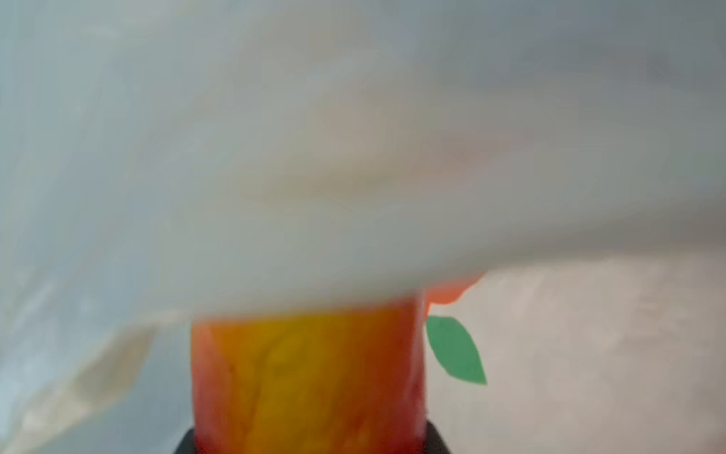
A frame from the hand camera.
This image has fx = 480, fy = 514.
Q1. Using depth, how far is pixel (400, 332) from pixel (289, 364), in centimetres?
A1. 1.9 centimetres

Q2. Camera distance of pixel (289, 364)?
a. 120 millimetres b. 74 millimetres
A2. b

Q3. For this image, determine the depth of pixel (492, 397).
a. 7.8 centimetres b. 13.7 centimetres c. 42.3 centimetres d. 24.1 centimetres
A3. b

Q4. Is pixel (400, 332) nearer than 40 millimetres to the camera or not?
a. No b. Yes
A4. a

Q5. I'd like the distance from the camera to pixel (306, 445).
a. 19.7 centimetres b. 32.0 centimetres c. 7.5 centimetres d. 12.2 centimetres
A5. c

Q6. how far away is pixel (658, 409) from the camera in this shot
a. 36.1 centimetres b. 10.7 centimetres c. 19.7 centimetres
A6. b

